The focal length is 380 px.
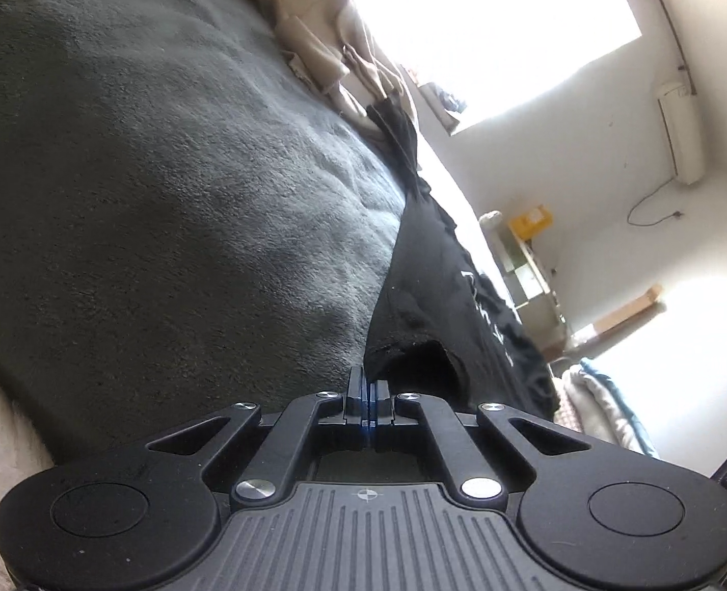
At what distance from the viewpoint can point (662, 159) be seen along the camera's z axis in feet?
6.877

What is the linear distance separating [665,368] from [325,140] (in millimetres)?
2105

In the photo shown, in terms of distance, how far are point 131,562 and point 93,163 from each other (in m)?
0.118

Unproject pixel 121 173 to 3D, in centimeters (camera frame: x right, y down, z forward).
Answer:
(-8.4, -4.2, 10.9)

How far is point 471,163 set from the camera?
2251 millimetres

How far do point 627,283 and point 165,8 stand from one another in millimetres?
2594

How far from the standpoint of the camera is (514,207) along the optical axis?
7.842 feet

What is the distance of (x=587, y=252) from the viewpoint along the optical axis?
2.405m

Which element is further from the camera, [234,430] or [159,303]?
[159,303]

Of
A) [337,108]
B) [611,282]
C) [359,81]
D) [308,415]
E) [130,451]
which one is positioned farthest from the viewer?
[611,282]

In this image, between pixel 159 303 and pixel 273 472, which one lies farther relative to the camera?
pixel 159 303

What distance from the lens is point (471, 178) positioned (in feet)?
7.558

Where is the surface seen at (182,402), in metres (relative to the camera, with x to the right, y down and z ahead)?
(-0.059, 0.035, 0.112)

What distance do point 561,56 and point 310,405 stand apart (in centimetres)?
298.1

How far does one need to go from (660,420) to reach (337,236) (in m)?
1.985

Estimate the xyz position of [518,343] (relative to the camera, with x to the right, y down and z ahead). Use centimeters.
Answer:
(24.6, 7.8, 57.2)

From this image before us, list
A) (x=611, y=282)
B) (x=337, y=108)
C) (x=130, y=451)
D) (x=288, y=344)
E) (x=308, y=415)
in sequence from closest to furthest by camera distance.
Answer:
(x=130, y=451), (x=308, y=415), (x=288, y=344), (x=337, y=108), (x=611, y=282)

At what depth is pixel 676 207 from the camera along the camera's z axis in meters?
2.044

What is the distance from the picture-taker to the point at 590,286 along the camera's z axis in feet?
7.229

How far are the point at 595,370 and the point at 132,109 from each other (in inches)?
29.18

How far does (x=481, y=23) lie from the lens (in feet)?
7.158

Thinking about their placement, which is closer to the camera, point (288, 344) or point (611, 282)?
point (288, 344)

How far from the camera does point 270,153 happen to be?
0.605 feet
